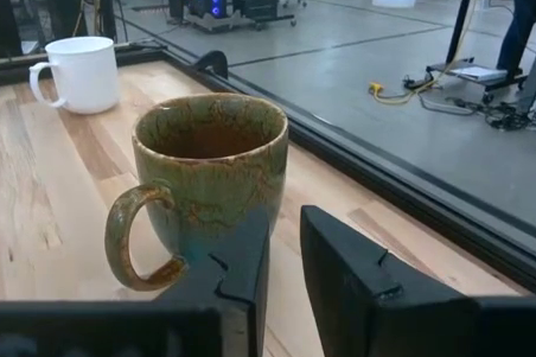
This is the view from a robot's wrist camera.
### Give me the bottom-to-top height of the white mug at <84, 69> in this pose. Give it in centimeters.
approx. 9.2 centimetres

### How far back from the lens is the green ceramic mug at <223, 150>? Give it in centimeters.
approx. 29.9 centimetres

